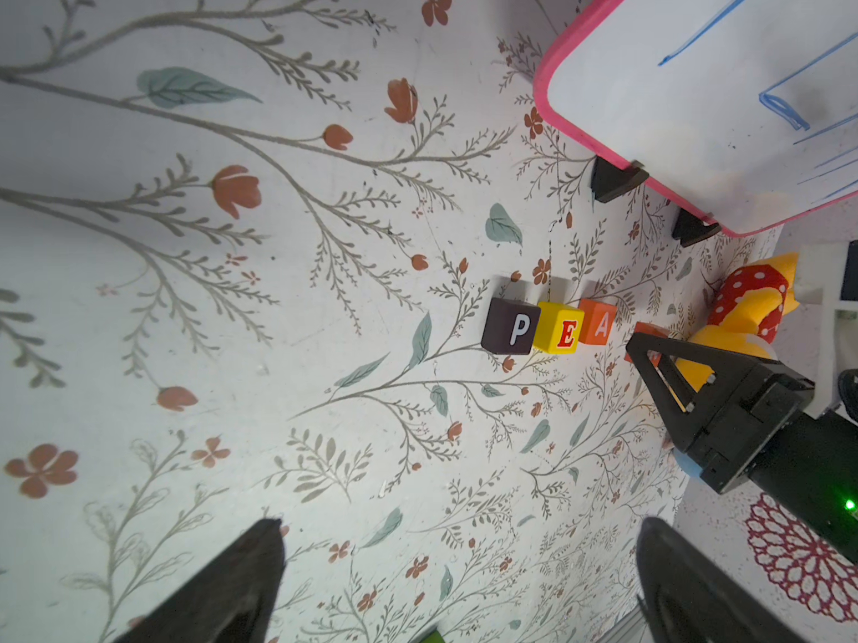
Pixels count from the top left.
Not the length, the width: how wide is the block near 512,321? 3.1 cm
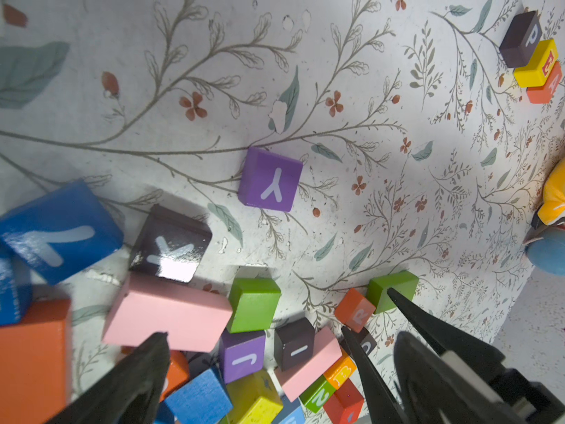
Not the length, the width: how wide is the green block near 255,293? 3.0 cm
